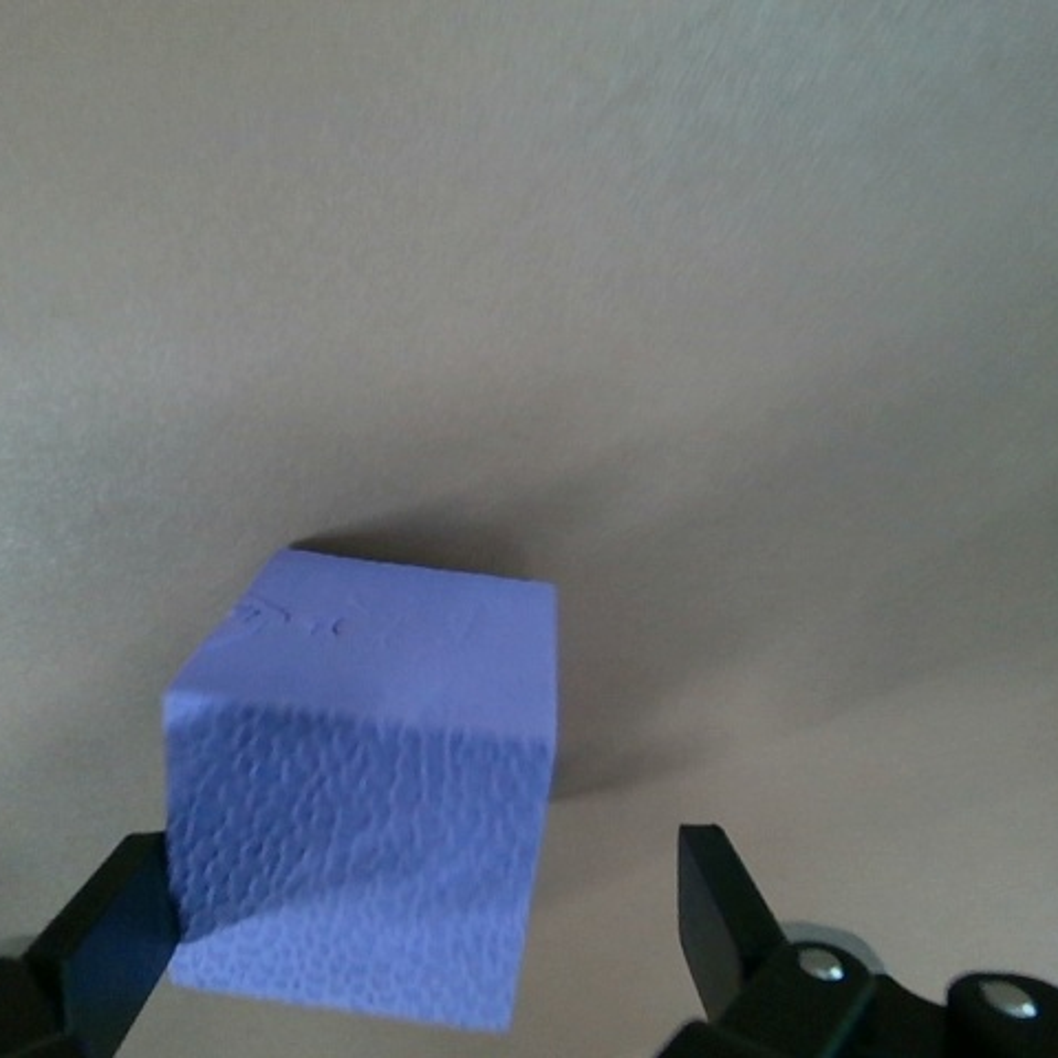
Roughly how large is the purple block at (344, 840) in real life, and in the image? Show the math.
Real span ≈ 8.0 cm
Opposite edges: (323, 1004), (381, 565)
Span in the image = √((381 - 323)² + (1004 - 565)²) = 443 px
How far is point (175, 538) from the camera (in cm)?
18.3
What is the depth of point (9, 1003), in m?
0.099
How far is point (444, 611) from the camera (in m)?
0.163
